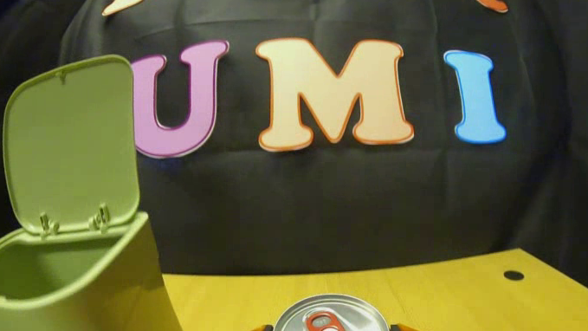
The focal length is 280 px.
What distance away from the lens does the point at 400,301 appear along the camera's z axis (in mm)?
442

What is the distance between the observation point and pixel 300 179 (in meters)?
0.600

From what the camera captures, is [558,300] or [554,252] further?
[554,252]

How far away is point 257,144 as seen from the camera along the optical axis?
1.959 ft

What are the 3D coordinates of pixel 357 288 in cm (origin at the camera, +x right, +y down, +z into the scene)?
(12.8, 29.0, 51.5)

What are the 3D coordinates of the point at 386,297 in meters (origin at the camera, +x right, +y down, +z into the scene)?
(0.178, 0.293, 0.463)

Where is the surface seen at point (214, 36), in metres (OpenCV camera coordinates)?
(-0.200, -0.355, 0.583)

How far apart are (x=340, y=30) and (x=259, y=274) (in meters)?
0.699

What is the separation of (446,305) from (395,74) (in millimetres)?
567

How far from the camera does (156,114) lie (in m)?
0.604

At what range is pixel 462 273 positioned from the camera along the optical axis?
50.4 centimetres

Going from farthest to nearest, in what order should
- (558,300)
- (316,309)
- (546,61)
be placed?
1. (546,61)
2. (558,300)
3. (316,309)

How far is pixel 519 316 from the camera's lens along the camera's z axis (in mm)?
295

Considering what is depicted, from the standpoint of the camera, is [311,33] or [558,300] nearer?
[558,300]

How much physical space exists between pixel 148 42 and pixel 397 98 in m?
0.648

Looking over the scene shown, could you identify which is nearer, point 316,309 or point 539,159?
point 316,309

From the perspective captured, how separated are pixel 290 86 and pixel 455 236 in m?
0.569

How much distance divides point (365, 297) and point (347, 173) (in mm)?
300

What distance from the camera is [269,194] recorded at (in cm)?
60.7

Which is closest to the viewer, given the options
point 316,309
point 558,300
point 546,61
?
point 316,309

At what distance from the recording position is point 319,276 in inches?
22.89

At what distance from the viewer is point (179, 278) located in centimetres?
60.0

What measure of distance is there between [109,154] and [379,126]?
1.681 ft
